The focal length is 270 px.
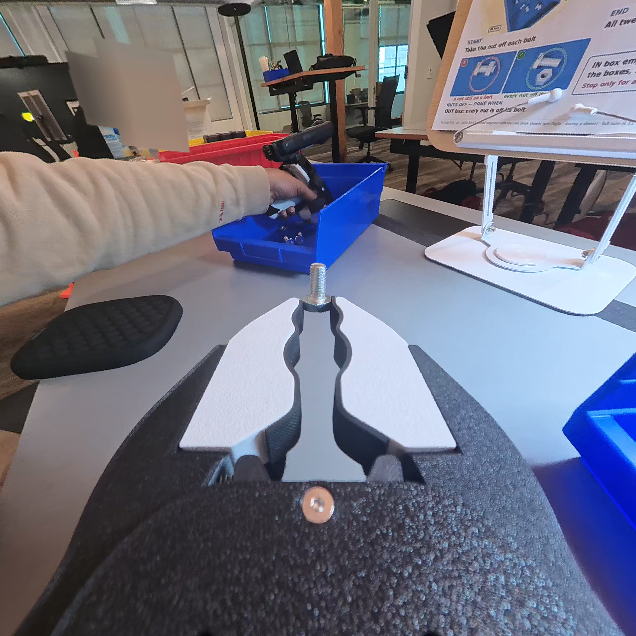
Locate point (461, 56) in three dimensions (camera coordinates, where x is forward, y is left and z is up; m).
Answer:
(0.326, -0.176, 0.320)

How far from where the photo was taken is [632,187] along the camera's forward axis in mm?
266

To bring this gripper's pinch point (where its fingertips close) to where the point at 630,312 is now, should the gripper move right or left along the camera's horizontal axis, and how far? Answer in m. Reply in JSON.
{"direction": "right", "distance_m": 0.342}

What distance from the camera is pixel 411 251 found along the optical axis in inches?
17.67

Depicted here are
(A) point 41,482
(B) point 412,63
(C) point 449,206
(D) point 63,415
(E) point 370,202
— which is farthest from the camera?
(B) point 412,63

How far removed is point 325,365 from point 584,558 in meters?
0.209

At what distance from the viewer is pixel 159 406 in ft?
0.238

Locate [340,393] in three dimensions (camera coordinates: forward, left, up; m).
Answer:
(0.077, -0.006, -0.022)

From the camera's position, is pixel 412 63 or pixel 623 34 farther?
pixel 412 63

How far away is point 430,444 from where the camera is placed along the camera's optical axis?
0.064m

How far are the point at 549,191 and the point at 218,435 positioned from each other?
3744mm

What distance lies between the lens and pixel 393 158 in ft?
14.925

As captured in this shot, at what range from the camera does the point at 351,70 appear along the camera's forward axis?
2.690 metres

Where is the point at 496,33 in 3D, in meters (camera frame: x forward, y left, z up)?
(0.296, -0.198, 0.315)

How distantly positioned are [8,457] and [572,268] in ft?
2.237

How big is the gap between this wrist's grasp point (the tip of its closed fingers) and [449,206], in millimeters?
586

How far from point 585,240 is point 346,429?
1.824 ft

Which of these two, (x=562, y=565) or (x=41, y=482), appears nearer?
(x=562, y=565)

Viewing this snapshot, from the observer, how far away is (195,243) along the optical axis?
0.576 meters

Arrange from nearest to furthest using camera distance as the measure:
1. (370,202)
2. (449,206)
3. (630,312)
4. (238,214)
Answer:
(630,312) < (238,214) < (370,202) < (449,206)

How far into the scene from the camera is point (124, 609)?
0.038m

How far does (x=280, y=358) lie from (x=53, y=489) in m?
0.259

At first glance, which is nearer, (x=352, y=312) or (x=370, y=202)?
(x=352, y=312)

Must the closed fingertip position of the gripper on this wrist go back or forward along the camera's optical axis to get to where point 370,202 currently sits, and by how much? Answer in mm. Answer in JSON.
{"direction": "forward", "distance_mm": 364}

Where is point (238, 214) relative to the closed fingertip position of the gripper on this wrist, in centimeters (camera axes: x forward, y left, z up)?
(28.2, 12.8, 15.7)

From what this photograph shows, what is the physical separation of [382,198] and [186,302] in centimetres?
54.1

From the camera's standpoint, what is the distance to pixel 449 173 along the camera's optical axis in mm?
3626
